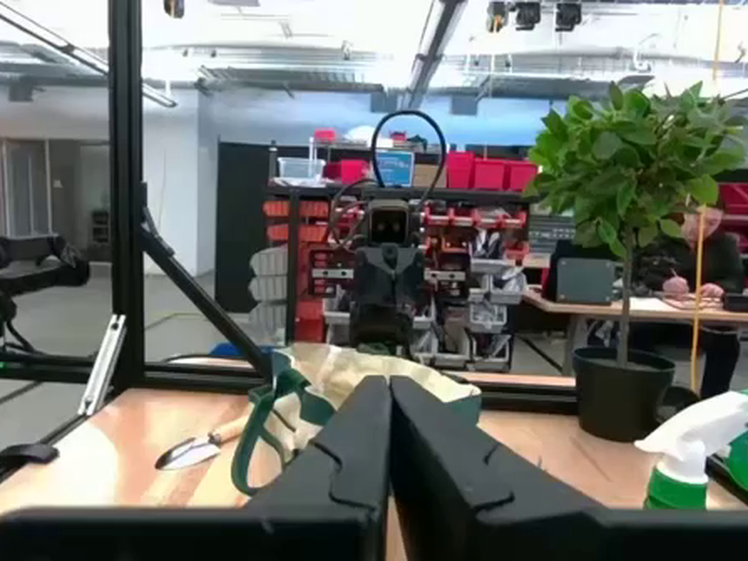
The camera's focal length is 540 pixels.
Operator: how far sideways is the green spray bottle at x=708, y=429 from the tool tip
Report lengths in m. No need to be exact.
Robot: right 0.22
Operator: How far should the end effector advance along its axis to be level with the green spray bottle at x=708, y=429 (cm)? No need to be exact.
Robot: 18
